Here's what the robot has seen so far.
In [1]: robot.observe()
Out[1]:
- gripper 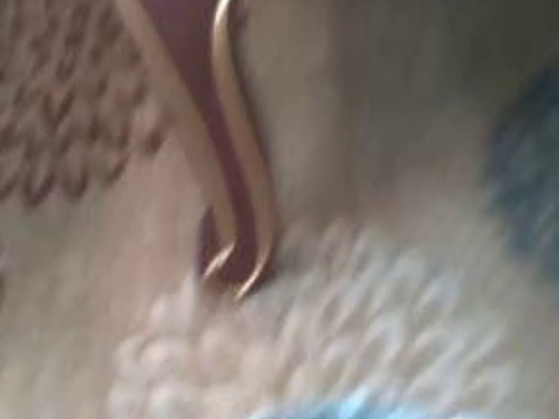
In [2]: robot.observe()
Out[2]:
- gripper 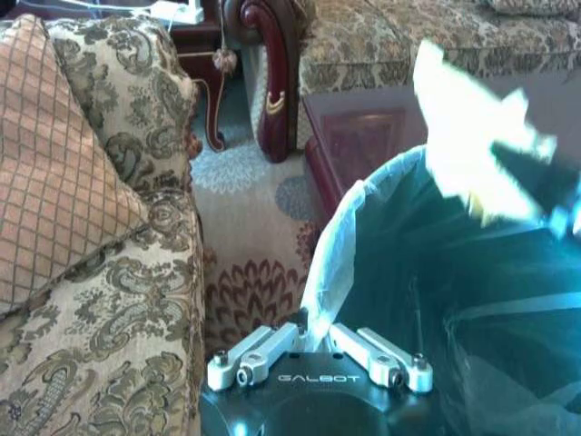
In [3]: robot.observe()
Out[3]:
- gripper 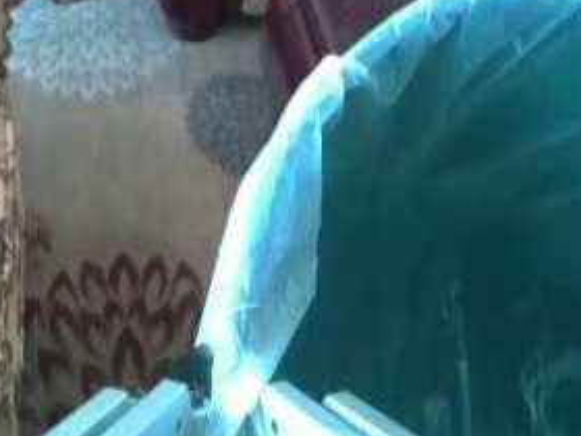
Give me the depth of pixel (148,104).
1324 mm
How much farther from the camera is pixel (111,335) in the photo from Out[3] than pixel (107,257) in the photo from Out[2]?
456 mm
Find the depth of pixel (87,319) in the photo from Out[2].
533 mm
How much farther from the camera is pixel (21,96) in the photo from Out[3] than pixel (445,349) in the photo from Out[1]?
621 mm
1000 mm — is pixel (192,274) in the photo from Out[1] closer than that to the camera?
yes
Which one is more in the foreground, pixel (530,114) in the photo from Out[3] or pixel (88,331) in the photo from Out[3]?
pixel (530,114) in the photo from Out[3]
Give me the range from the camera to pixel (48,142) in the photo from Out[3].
1231 mm
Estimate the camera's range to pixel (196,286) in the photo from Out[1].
704 mm
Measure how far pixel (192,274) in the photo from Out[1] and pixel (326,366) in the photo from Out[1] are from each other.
179 mm
